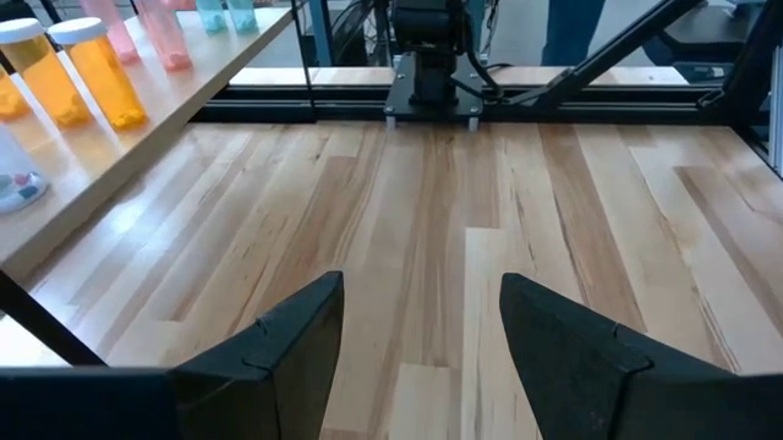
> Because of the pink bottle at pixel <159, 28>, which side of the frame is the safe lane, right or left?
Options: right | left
right
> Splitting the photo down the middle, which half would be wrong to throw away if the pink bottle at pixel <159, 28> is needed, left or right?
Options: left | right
left
